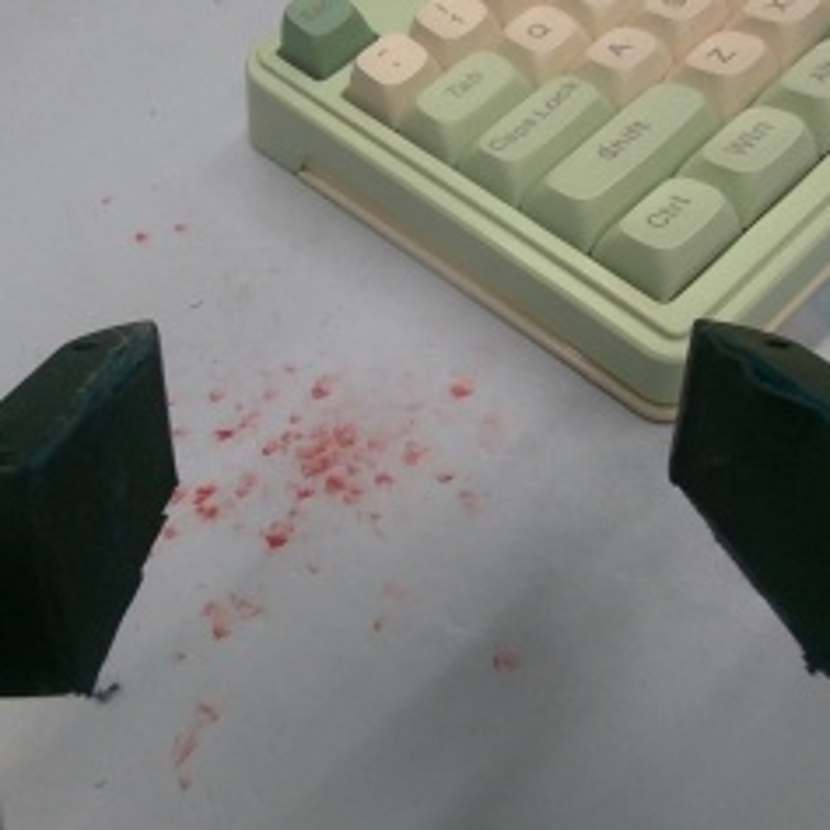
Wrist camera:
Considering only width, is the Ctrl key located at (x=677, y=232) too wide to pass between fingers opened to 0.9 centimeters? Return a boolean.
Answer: true
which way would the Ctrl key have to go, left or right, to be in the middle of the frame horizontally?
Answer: left
